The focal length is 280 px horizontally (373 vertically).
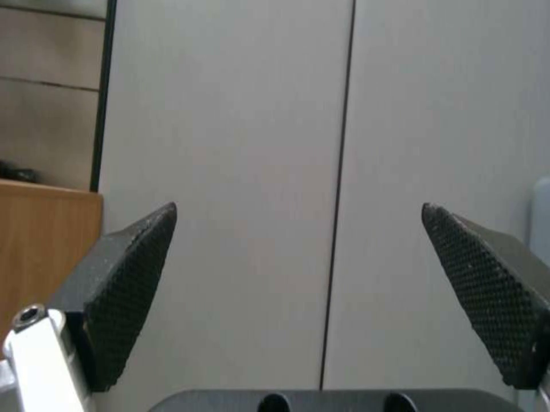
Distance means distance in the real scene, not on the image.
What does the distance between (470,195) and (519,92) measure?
16.8cm

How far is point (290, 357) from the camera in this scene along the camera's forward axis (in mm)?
597

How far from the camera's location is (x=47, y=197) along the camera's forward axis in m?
0.504

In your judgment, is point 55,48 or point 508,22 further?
point 55,48

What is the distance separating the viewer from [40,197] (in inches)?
19.35

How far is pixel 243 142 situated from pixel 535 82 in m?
0.565

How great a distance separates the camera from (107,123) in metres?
0.645

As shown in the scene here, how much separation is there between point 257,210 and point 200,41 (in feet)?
1.002

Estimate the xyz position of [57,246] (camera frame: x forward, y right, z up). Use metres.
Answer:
(0.538, -0.425, -0.059)

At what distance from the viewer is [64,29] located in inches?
25.83

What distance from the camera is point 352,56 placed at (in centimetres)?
56.3

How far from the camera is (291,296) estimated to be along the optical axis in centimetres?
59.3

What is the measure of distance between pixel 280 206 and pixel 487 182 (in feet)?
1.330

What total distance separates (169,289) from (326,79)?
48.7 cm

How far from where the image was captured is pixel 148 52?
2.052ft

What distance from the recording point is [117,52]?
0.637 metres

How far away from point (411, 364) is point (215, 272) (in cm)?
43.3

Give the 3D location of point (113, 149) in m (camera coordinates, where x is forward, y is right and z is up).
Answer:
(0.643, -0.378, 0.100)

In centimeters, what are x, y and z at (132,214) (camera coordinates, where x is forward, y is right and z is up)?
(63.8, -32.9, -1.4)
